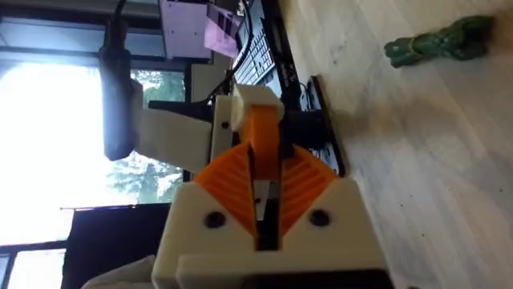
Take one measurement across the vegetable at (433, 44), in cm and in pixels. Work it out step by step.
True size: about 9.1 cm
Endpoints: (386, 54), (489, 33)
Size in the image = sqrt((489 - 386)^2 + (54 - 33)^2) = 105 px
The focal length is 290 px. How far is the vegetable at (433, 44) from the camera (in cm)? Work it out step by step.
Depth = focal length * true size / size in the image = 290 * 9.1 / 105 = 25.1 cm
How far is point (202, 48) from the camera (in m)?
2.127
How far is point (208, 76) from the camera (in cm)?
265.9
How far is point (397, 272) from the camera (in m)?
0.318
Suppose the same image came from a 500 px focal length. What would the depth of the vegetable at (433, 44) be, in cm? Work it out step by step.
Depth = focal length * true size / size in the image = 500 * 9.1 / 105 = 43.3 cm
